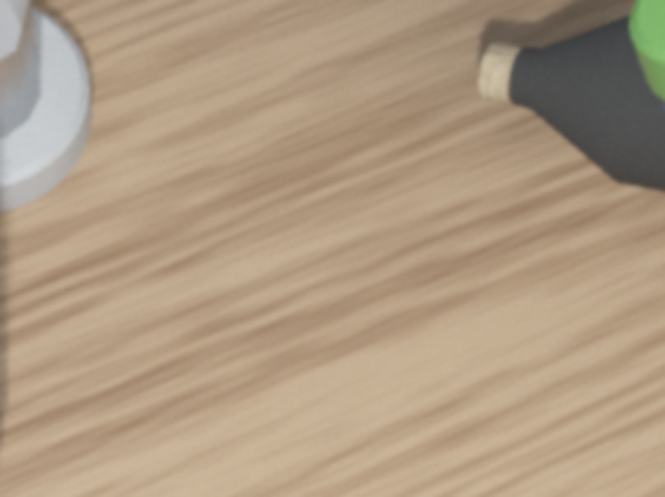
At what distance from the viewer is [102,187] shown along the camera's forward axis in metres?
1.014

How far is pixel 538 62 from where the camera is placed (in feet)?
3.160

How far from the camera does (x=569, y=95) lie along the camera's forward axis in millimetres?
941

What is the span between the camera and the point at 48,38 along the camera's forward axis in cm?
101.1
